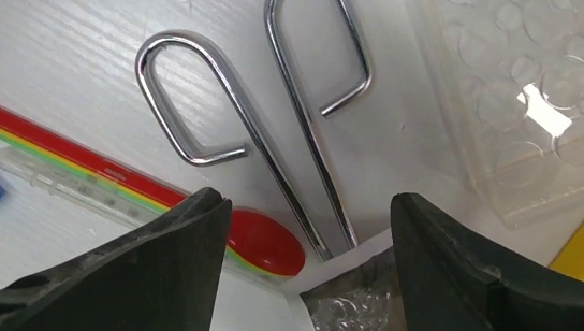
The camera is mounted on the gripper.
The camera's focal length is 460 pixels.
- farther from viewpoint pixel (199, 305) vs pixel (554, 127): Pixel (554, 127).
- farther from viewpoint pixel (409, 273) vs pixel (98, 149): Pixel (98, 149).
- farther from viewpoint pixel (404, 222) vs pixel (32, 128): Pixel (32, 128).
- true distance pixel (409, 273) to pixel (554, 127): 0.086 m.
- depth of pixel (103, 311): 0.070 m.
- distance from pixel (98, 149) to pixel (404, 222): 0.113 m.
